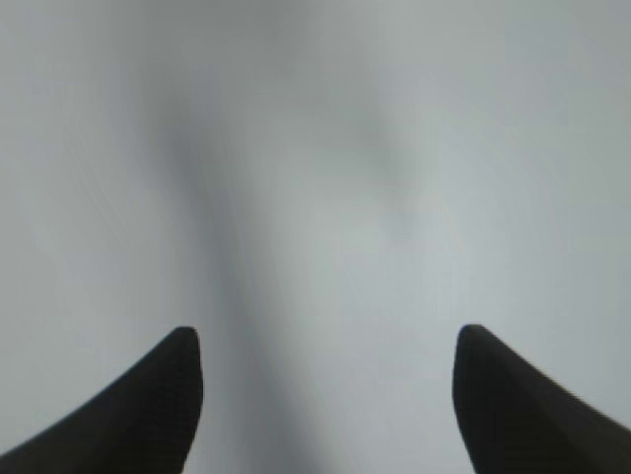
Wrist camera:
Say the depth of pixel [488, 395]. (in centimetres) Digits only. 9.8
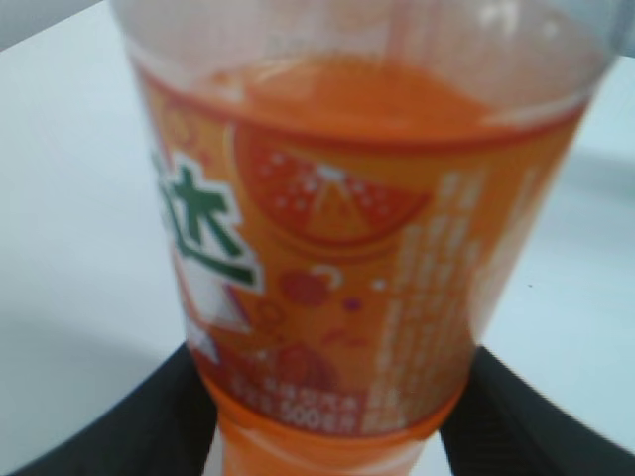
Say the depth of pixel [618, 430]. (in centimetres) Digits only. 20.5
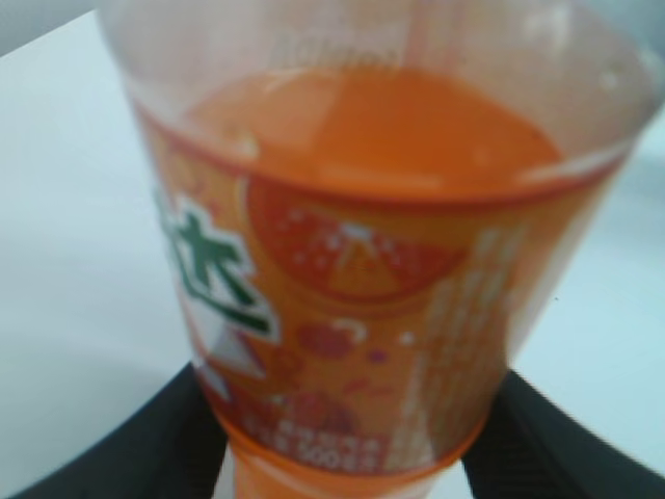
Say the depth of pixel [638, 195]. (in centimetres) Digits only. 32.9
